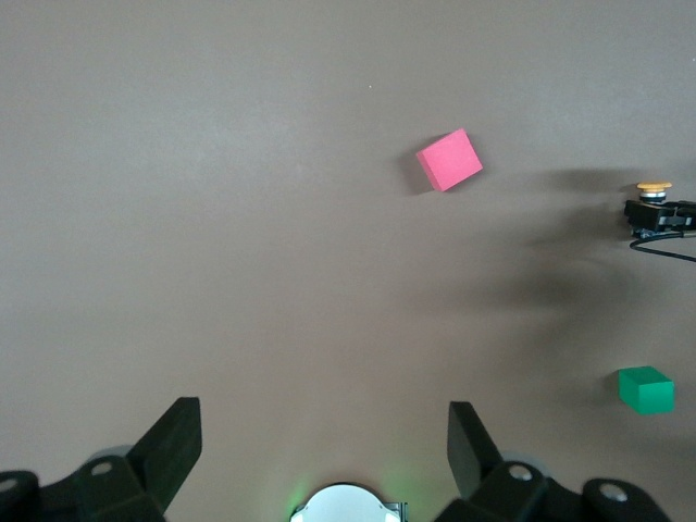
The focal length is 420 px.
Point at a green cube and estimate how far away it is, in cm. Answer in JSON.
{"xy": [646, 390], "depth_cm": 60.8}
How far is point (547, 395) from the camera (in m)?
0.668
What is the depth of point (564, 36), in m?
0.561
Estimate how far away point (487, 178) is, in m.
0.603
